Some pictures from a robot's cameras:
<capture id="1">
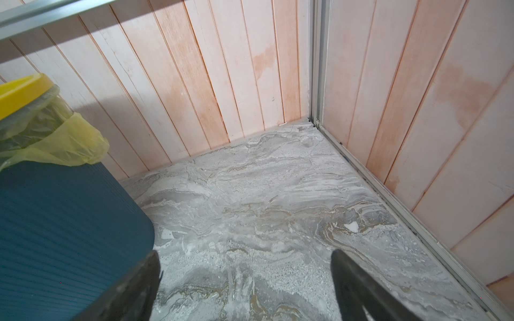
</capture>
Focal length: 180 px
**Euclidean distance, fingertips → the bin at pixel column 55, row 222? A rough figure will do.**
roughly 25 cm

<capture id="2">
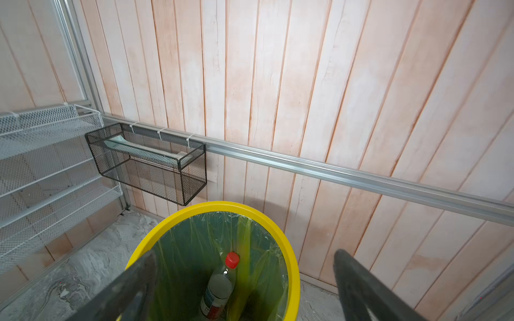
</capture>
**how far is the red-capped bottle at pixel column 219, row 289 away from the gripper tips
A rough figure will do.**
approx 39 cm

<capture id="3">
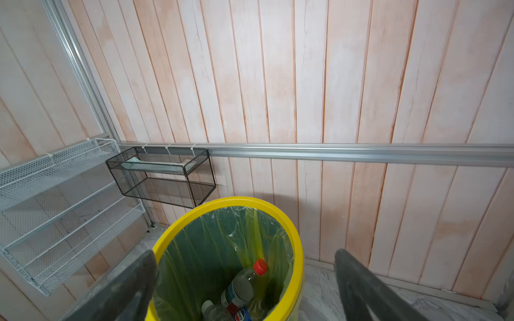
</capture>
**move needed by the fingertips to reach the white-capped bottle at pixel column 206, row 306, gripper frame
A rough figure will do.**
That's 9 cm to the left, 40 cm down and 17 cm forward.

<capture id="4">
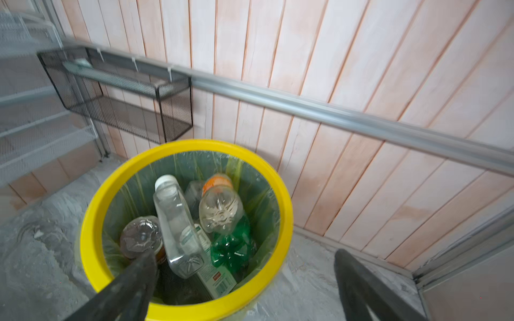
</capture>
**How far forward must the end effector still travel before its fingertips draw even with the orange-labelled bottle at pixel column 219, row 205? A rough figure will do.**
About 15 cm along the axis.

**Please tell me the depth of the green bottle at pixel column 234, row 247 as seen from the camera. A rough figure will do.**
Its depth is about 28 cm.

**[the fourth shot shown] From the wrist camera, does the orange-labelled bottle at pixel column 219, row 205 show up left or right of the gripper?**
Looks like left.

